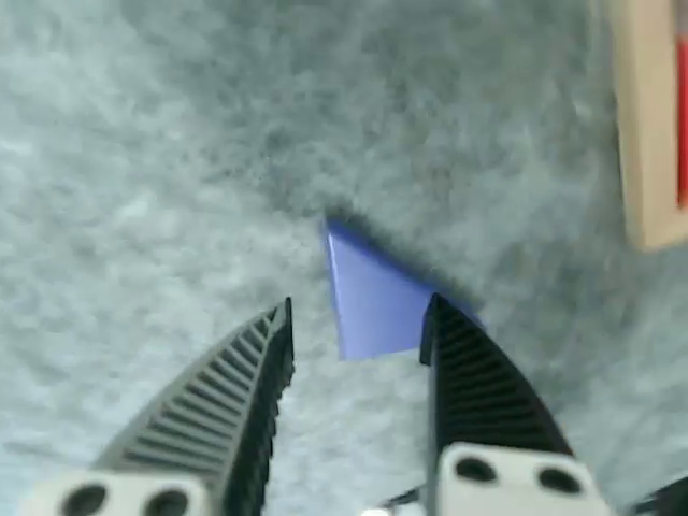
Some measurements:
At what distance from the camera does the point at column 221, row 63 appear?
The depth is 115 mm.
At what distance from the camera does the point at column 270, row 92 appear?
The depth is 119 mm.
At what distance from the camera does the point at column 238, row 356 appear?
The depth is 104 mm.
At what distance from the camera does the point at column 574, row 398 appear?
The depth is 182 mm.
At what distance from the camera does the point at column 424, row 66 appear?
The depth is 118 mm.
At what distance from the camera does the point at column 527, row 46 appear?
The depth is 117 mm.
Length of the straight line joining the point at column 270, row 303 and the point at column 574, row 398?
Looks like 120 mm.
